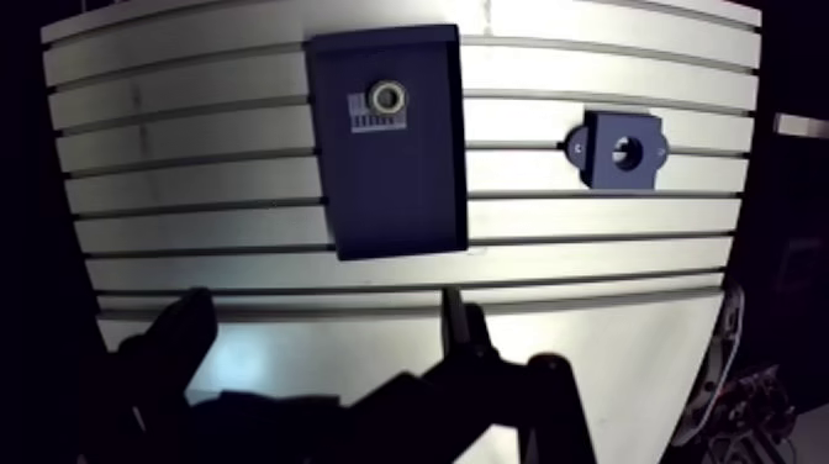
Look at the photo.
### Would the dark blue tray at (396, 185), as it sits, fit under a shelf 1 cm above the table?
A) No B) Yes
A

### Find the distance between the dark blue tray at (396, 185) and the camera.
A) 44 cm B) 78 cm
A

